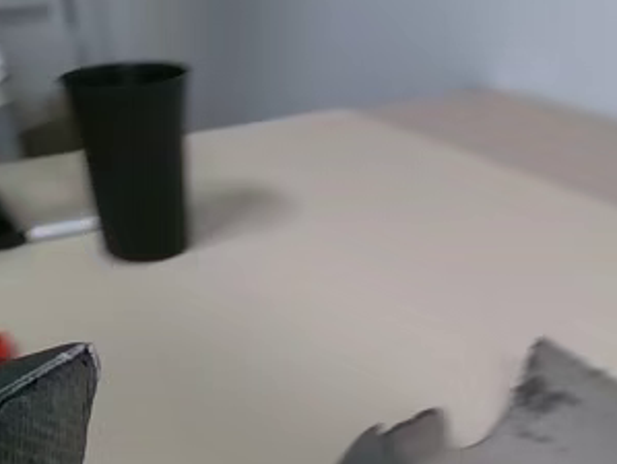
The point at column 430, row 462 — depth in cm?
roughly 33.1 cm
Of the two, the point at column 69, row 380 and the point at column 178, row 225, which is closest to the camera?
the point at column 69, row 380
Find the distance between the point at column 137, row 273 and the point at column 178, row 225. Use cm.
roughly 4.1 cm
